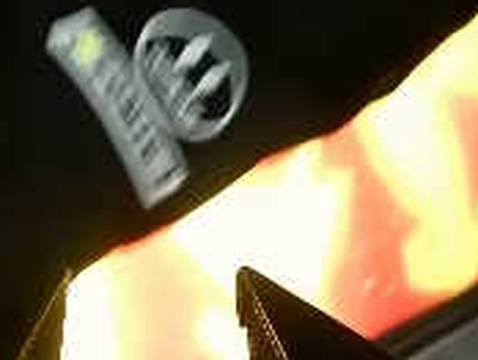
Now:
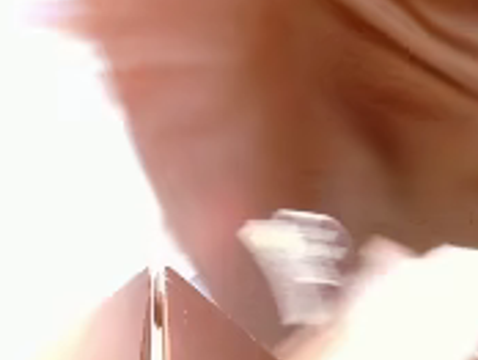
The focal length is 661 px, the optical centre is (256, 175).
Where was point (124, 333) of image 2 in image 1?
on the gripper
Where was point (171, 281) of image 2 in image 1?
on the gripper
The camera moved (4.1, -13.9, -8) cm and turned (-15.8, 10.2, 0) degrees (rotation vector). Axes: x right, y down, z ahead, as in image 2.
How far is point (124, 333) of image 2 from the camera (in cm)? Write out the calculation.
In image 1: it moves with the camera, so can't triangulate
Depth by eye ≈ 12.1 cm
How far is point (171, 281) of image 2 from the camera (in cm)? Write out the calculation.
In image 1: it moves with the camera, so can't triangulate
Depth by eye ≈ 15.0 cm
